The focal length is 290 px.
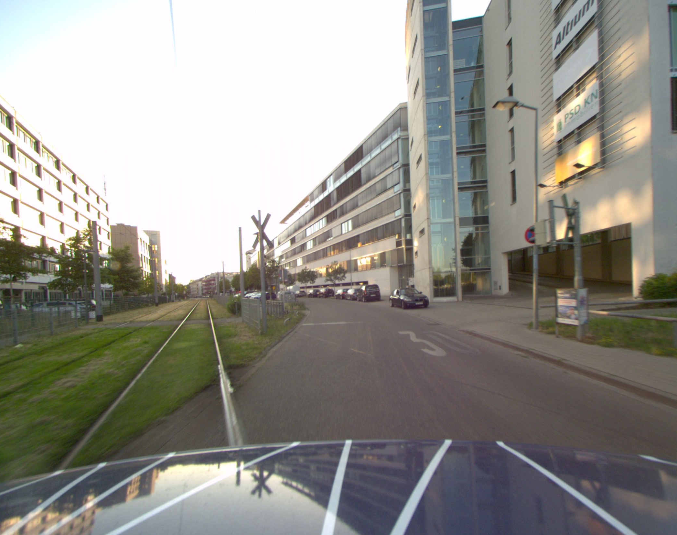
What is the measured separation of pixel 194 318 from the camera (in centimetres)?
1972

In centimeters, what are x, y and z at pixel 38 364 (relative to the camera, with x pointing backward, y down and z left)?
(-765, 250, 764)

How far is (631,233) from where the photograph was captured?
1249 centimetres

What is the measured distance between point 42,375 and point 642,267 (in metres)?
20.5

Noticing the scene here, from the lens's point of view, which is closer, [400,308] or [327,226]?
[400,308]

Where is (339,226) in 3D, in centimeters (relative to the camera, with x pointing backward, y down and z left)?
(-5520, -744, -37)

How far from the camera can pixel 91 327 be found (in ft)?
55.8

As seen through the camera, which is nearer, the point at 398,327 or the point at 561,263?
the point at 398,327

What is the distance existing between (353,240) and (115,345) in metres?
43.3

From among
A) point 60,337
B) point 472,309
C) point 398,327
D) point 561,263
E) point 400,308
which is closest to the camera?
point 398,327

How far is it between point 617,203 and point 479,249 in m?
14.6

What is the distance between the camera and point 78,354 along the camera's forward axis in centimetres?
875

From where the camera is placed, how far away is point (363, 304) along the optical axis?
94.5 ft

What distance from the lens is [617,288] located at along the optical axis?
19.7 meters

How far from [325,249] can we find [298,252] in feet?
65.8

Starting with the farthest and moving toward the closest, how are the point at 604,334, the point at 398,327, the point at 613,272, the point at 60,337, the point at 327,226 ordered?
the point at 327,226 → the point at 613,272 → the point at 60,337 → the point at 398,327 → the point at 604,334

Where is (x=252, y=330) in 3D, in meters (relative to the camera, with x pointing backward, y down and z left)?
(-10.84, 2.34, 3.15)

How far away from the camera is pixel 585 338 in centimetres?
682

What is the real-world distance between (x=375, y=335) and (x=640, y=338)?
7200 mm

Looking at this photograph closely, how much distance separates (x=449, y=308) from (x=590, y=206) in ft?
29.7

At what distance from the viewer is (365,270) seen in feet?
152

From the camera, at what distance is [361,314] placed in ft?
61.9

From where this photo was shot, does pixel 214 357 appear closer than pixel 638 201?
Yes
